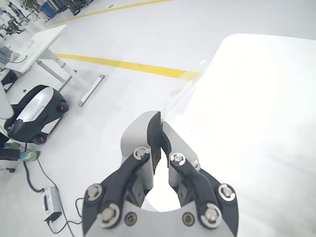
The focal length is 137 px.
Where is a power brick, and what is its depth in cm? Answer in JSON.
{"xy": [51, 204], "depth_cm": 104.2}
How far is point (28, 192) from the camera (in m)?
1.267
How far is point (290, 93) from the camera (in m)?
0.310
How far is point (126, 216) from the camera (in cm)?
6.1
